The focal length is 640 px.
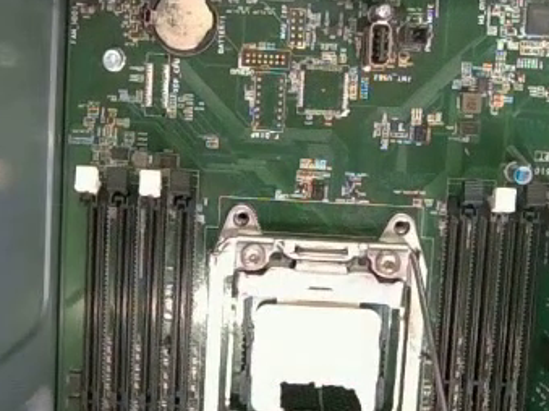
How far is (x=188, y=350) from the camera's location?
23.2cm

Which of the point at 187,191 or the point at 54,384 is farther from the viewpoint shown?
the point at 54,384

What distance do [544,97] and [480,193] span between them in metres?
0.047

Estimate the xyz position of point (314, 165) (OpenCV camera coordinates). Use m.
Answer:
(0.014, -0.014, 0.225)

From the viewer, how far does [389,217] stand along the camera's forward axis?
22.8 cm

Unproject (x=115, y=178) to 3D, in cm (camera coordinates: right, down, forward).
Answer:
(-5.1, -0.9, 20.8)

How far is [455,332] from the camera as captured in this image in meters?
0.230

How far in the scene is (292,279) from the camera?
0.223m

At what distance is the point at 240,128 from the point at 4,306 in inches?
3.71

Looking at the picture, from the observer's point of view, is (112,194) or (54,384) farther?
(54,384)

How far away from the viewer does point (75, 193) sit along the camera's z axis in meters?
0.226

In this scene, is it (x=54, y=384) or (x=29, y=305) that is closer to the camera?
(x=29, y=305)

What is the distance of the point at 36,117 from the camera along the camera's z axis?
20.4 cm

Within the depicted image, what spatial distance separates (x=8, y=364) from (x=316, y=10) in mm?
151

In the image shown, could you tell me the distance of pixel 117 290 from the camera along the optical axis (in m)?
0.228

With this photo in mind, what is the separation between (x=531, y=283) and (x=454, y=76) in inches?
3.07

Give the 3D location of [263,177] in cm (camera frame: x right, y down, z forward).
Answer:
(-0.4, -1.0, 22.6)

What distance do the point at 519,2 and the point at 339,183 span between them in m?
0.089

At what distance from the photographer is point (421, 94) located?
8.74 inches

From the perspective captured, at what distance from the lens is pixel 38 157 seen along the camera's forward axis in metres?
0.208

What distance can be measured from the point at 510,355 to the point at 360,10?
13.4 cm
